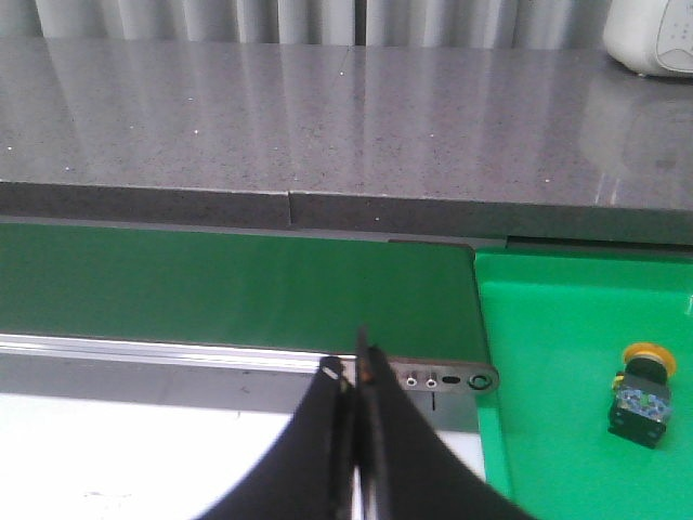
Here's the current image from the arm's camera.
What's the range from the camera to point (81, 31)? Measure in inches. approx. 43.6 in
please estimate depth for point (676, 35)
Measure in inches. approx. 31.0 in
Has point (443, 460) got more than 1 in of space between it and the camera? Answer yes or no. yes
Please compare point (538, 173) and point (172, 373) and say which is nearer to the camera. point (172, 373)
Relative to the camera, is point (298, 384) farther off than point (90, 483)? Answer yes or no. yes
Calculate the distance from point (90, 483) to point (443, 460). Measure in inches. approx. 15.1 in
